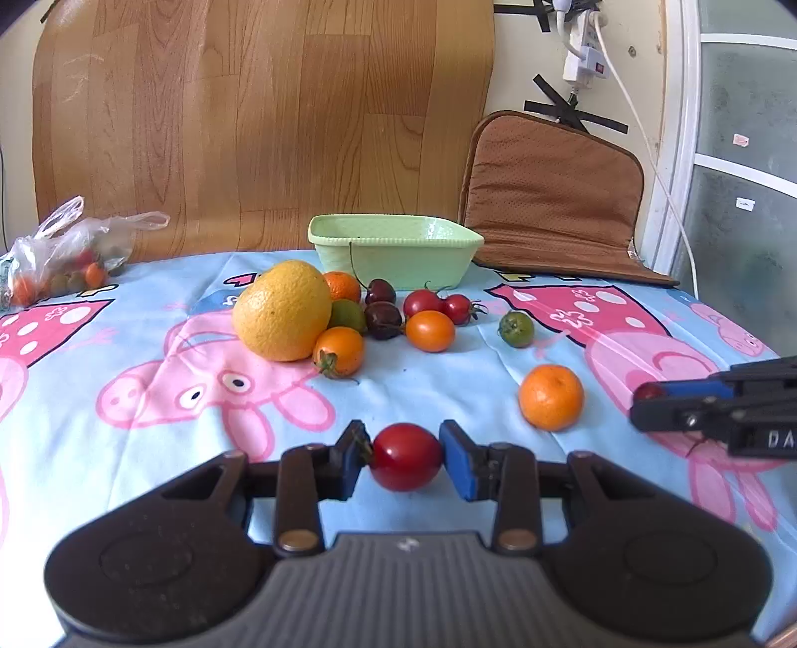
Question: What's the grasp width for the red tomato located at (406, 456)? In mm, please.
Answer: 26 mm.

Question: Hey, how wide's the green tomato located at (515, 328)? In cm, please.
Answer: 3.0 cm.

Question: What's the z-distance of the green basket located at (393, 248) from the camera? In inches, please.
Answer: 12.8 in.

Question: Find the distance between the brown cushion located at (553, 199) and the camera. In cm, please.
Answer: 55.5 cm.

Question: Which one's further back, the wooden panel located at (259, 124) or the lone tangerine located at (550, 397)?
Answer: The wooden panel.

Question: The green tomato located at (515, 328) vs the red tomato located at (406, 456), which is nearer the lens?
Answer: The red tomato.

